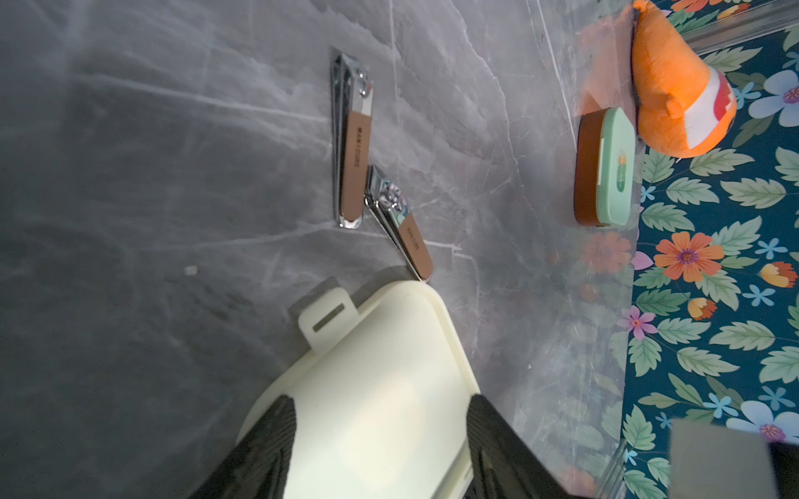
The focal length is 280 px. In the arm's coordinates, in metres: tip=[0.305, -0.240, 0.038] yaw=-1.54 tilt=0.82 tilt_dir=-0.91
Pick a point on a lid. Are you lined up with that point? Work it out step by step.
Lid: pixel (375, 345)
Going straight down, the gripper lands at: (347, 382)
Error right in the picture: about 0.015 m
Error up in the picture: about 0.012 m
Picture right, in the arm's axes = (cos(yaw), sin(yaw)) = (cos(-1.54), sin(-1.54)) = (0.031, -1.000)
Picture up, in the arm's axes = (-sin(yaw), cos(yaw)) = (1.000, 0.031)
Move = error right * picture right + error up * picture up = 0.015 * (0.031, -1.000) + 0.012 * (1.000, 0.031) = (0.012, -0.015) m
Goal = tip + move = (0.305, -0.240) + (0.012, -0.015) = (0.317, -0.255) m
Length of the move = sqrt(0.012^2 + (-0.015)^2) = 0.019 m
Lined up (within 0.02 m)? 0.019 < 0.02, so yes
